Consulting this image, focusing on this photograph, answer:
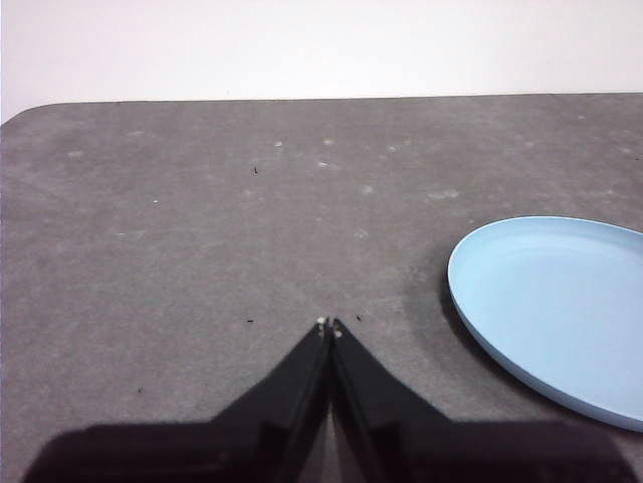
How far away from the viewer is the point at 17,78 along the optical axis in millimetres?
670

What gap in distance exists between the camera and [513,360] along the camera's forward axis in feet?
0.82

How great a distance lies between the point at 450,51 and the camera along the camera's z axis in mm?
737

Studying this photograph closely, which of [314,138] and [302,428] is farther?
[314,138]

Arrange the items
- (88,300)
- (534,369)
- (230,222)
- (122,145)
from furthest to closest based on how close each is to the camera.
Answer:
(122,145)
(230,222)
(88,300)
(534,369)

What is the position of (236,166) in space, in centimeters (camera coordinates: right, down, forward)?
(-10.4, -8.5, 51.1)

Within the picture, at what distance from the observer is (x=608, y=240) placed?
36.7cm

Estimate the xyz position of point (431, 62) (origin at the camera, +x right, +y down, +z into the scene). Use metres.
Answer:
(0.166, -0.290, 0.742)

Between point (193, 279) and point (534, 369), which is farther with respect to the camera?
point (193, 279)

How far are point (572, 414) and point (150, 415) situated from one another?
0.22 m

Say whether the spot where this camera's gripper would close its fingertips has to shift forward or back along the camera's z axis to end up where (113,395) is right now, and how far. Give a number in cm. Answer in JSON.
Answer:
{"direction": "forward", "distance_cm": 11.7}

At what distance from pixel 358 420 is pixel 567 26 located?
846 millimetres

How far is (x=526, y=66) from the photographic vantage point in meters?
0.77

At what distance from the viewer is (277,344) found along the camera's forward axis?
0.931 feet

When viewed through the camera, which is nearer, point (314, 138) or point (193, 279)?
point (193, 279)

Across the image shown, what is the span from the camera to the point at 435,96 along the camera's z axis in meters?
0.77

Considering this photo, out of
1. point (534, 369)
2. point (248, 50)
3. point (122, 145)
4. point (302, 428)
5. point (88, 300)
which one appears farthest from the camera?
point (248, 50)

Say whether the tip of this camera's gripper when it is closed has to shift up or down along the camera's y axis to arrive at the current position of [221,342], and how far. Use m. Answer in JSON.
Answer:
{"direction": "down", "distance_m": 0.036}

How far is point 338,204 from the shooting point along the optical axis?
0.44 metres

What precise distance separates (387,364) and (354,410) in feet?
0.64

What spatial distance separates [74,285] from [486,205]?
0.36 m

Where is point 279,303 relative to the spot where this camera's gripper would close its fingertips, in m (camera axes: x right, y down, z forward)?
(-0.034, 0.016, 0.183)

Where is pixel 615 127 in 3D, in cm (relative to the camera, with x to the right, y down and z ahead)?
(40.9, -16.4, 65.5)

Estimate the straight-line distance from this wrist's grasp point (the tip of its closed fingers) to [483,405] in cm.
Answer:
15.8

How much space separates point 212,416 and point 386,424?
0.19 m

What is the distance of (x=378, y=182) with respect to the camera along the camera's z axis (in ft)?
1.59

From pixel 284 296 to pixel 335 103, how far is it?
48.0cm
